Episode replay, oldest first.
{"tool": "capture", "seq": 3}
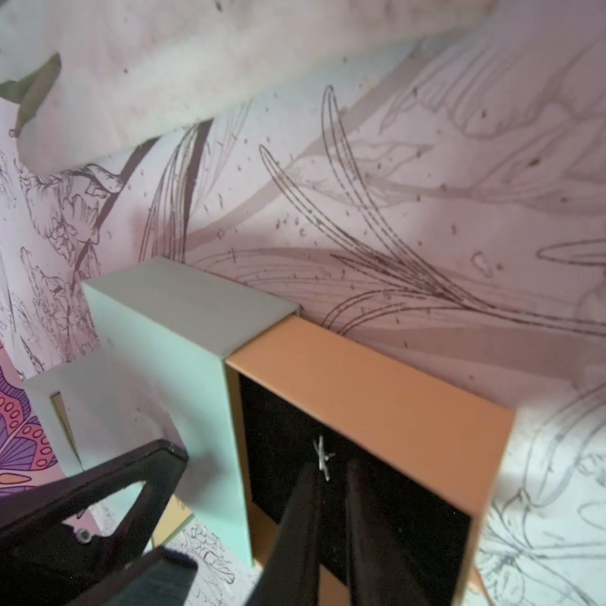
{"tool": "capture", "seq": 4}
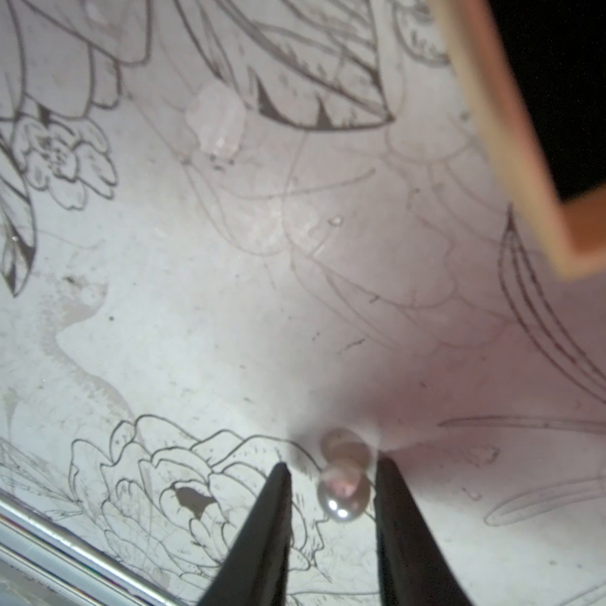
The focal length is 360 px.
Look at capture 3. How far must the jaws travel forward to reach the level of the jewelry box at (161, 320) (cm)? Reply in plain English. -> The along-axis distance from the fingertips to the jewelry box at (161, 320) works out to 4 cm.
